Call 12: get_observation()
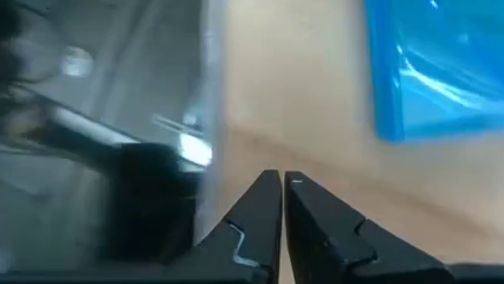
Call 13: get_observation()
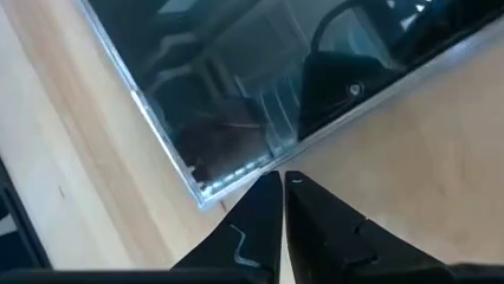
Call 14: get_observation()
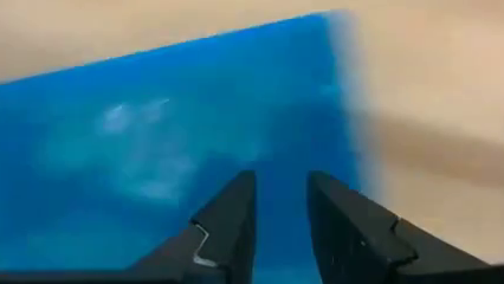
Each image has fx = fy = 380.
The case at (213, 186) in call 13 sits 136 mm from the camera.
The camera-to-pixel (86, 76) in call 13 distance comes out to 151 mm.
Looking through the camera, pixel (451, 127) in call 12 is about 116 mm away.
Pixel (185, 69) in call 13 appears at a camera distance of 132 mm.
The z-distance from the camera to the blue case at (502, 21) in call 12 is 113 mm.
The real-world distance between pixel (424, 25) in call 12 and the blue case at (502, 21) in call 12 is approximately 23 mm.
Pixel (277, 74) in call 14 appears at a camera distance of 159 mm.
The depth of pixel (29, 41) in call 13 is 164 mm.
